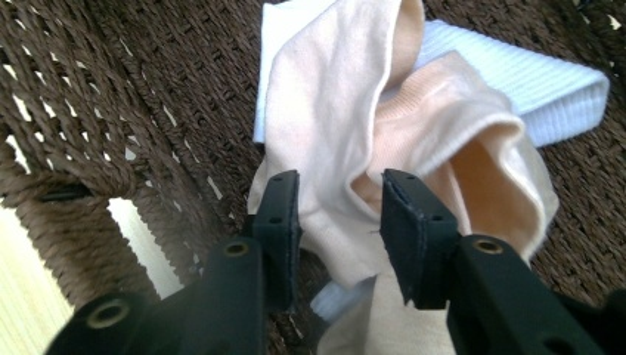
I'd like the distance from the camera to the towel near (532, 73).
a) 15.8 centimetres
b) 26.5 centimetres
a

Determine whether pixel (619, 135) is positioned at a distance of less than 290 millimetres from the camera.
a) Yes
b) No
a

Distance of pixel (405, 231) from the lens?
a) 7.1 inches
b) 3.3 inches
b

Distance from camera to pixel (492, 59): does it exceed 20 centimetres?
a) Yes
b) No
b

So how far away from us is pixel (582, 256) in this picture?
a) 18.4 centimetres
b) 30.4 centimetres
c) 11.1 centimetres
a

